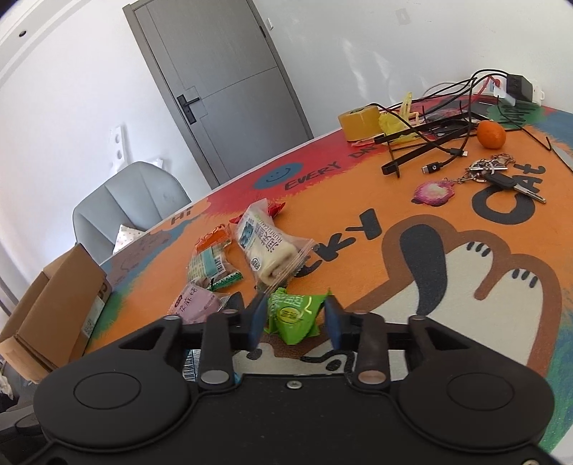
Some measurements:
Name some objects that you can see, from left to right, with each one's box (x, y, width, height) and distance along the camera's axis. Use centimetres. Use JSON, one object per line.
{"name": "gray chair", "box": [73, 162, 118, 102], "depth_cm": 91.1}
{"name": "purple snack packet", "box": [169, 283, 53, 41], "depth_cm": 21.4}
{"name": "red snack packet", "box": [195, 224, 37, 30], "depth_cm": 31.7}
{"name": "red snack packet", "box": [229, 202, 57, 22], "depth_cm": 32.7}
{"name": "packaged bread", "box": [235, 199, 79, 93], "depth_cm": 21.6}
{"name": "yellow tape roll", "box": [338, 106, 43, 36], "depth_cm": 44.3}
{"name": "pink keychain", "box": [413, 179, 44, 28], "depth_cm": 24.4}
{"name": "black charging cable", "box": [422, 71, 82, 103], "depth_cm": 27.6}
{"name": "orange fruit", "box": [477, 121, 29, 28], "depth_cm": 25.4}
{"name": "metal key", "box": [481, 171, 65, 33], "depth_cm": 20.0}

